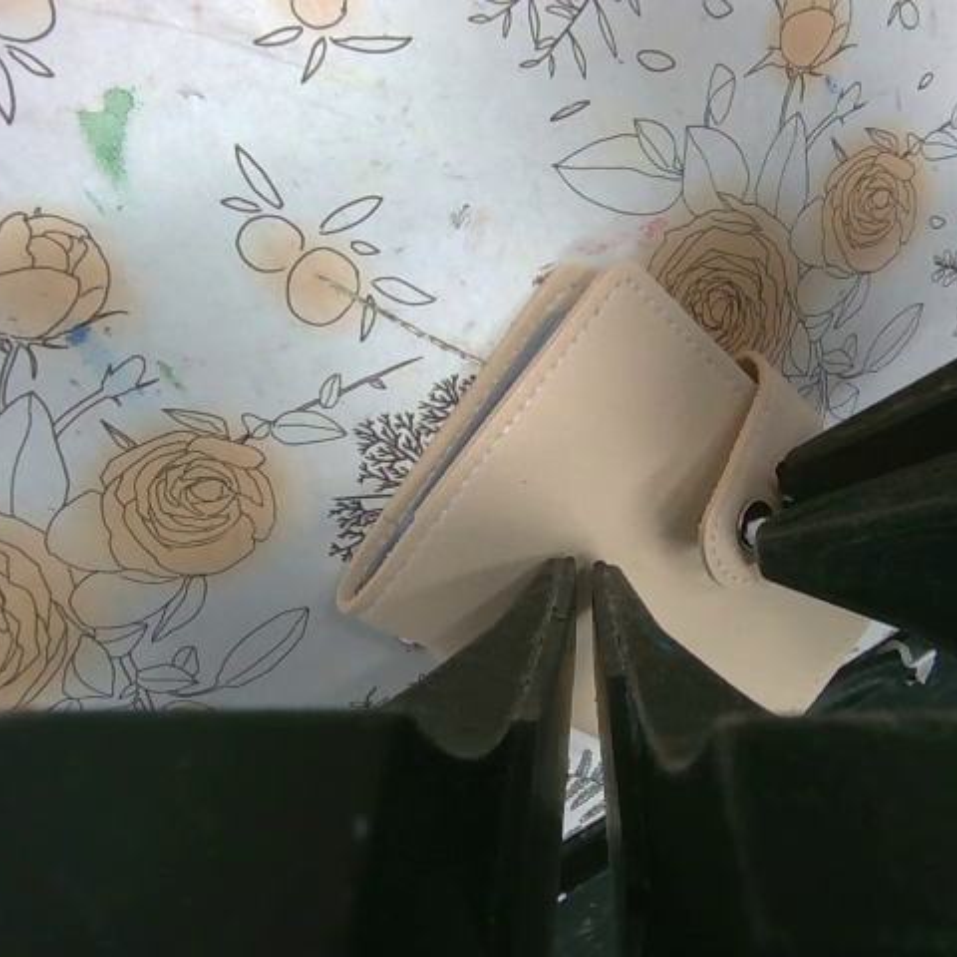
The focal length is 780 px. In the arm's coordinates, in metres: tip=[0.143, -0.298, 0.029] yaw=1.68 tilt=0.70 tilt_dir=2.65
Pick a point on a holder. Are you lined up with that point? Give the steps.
Holder: pixel (607, 461)
Where the gripper would land if lowered straight down: (551, 552)
Error right in the image ~ 0.004 m
Error up in the image ~ 0.023 m
Image right, in the arm's axes = (cos(yaw), sin(yaw)) = (cos(1.68), sin(1.68)) = (-0.109, 0.994)
Image up, in the arm's axes = (-sin(yaw), cos(yaw)) = (-0.994, -0.109)
Move = error right * image right + error up * image up = 0.004 * (-0.109, 0.994) + 0.023 * (-0.994, -0.109) = (-0.023, 0.001) m
Target = tip + move = (0.143, -0.298) + (-0.023, 0.001) = (0.120, -0.297) m
Distance to move = sqrt((-0.023)**2 + 0.001**2) = 0.023 m
Lined up (within 0.02 m)? 0.023 >= 0.02, so no
